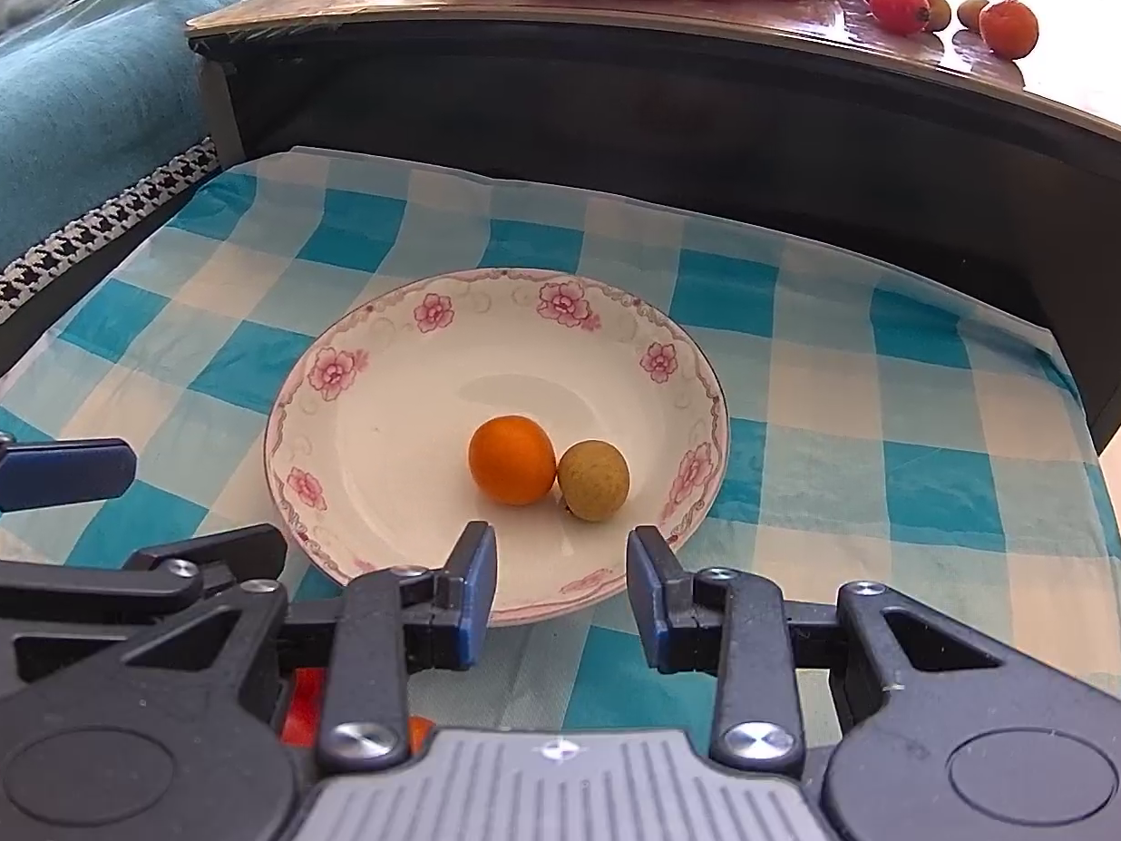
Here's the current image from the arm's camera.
I'm wondering whether the tan round fruit at x=589, y=472 is less wide than 2 inches. Answer yes or no.
yes
Which of the white flowered plate and the tan round fruit at x=589, y=472 is the camera farther from?
white flowered plate
